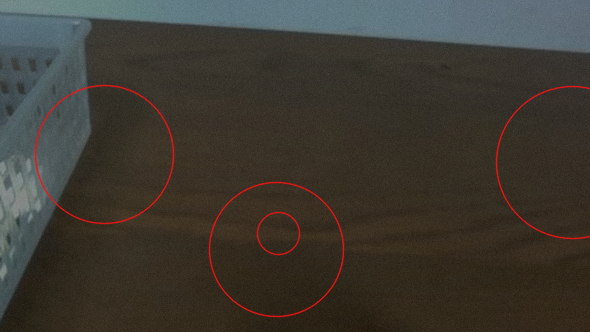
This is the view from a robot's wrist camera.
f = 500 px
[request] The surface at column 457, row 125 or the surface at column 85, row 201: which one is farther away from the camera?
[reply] The surface at column 457, row 125.
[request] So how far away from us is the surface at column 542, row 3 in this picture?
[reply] 59.4 centimetres.
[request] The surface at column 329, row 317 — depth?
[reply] 28.4 centimetres.
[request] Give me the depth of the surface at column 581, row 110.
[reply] 51.6 centimetres.
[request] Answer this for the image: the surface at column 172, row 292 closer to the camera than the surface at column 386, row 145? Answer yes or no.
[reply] Yes.
